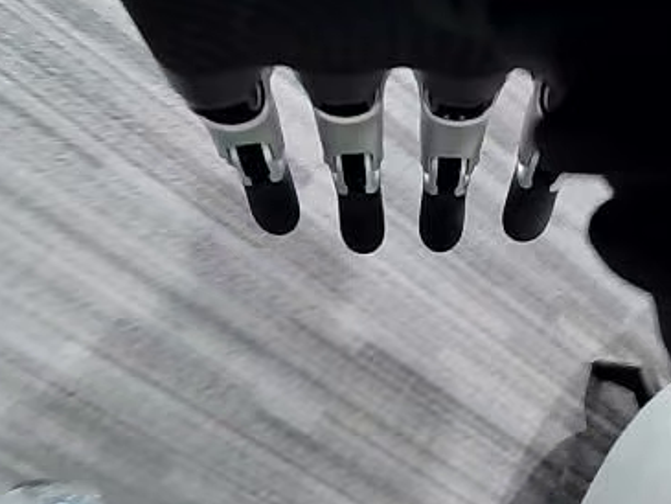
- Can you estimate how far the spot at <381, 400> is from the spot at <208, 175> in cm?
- approximately 28.7 centimetres
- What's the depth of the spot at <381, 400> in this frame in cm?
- approximately 58.8 centimetres
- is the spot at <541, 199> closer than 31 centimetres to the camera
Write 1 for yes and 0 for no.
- 1
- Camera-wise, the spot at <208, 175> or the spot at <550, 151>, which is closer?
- the spot at <550, 151>
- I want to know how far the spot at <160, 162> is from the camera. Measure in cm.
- approximately 59.3 centimetres
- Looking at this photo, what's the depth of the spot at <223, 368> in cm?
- approximately 56.3 centimetres
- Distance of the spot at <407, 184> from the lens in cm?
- approximately 64.4 centimetres
